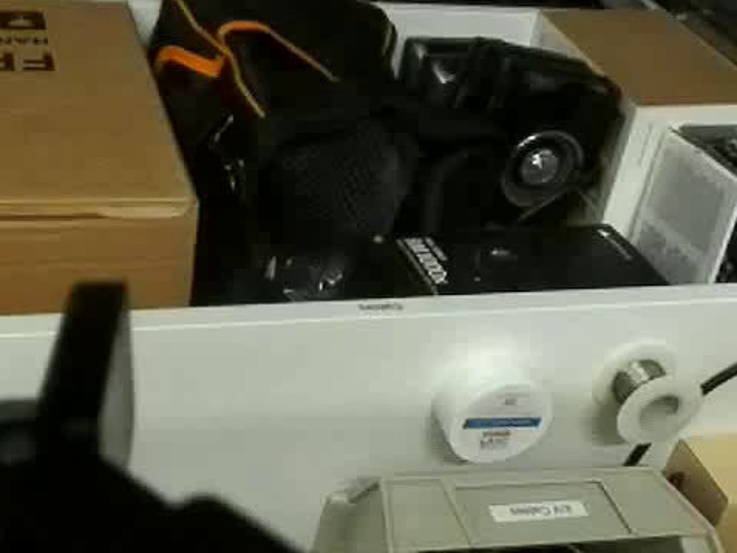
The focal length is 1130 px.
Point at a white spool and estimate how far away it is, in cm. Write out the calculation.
Pixel: (645, 394)
Edges: (609, 421), (682, 369)
Size in the image = sqrt((682 - 609)^2 + (421 - 369)^2) = 90 px
Actual size: about 5.4 cm
Depth = focal length * actual size / size in the image = 1130 * 5.4 / 90 = 67.8 cm
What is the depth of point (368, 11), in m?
0.901
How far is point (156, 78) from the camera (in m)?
0.856
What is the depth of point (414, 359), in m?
0.651
